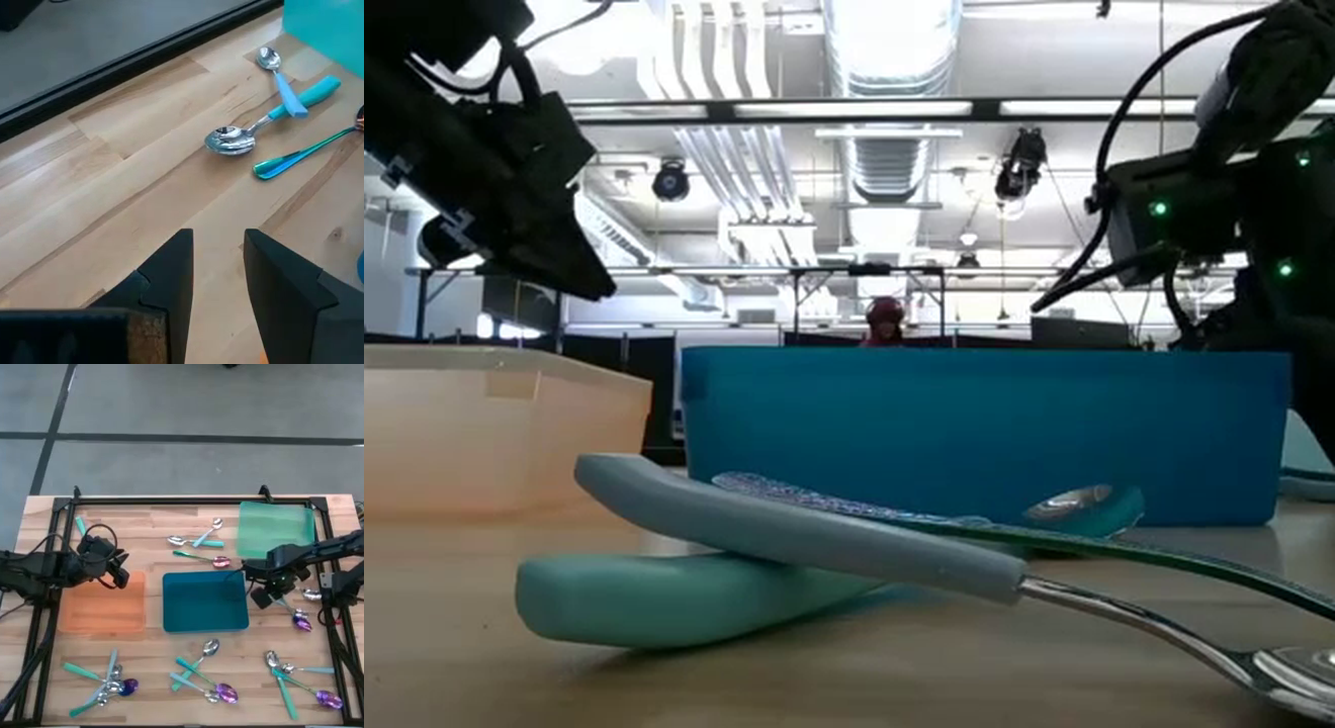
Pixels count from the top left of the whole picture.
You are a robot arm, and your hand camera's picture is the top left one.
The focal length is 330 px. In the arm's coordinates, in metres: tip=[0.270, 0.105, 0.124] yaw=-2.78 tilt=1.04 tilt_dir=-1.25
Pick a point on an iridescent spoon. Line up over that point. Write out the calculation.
Iridescent spoon: at (339, 137)
Going straight down, the gripper lands at: (194, 343)
Gap right in the image ≈ 0.149 m
Gap up in the image ≈ 0.193 m
Image right, in the arm's axes = (cos(yaw), sin(yaw)) = (cos(-2.78), sin(-2.78)) = (-0.935, -0.354)
Image up, in the arm's axes = (-sin(yaw), cos(yaw)) = (0.354, -0.935)
Move = gap right × image right + gap up × image up = 0.149 × (-0.935, -0.354) + 0.193 × (0.354, -0.935) = (-0.071, -0.233) m
Target = tip + move = (0.270, 0.105) + (-0.071, -0.233) = (0.199, -0.128) m
Length of the move = √((-0.071)² + (-0.233)²) = 0.244 m
Lined up to begin with (within 0.02 m)? 0.244 ≥ 0.02, so no
